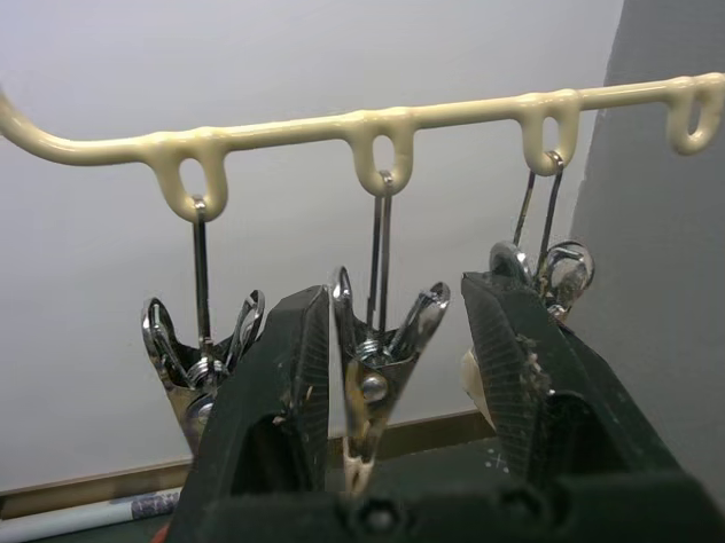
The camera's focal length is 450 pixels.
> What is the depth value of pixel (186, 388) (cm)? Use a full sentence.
Looking through the camera, pixel (186, 388) is about 12.1 cm away.
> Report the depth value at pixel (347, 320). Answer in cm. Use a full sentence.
The camera is separated from pixel (347, 320) by 11.3 cm.
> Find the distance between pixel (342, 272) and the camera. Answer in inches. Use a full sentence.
From the lens, pixel (342, 272) is about 5.3 in away.
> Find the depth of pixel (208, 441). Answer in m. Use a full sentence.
In camera coordinates, pixel (208, 441) has a depth of 0.066 m.
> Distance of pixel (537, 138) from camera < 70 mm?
nope
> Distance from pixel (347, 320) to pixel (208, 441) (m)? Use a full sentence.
Taking depth into account, pixel (208, 441) and pixel (347, 320) are 0.052 m apart.
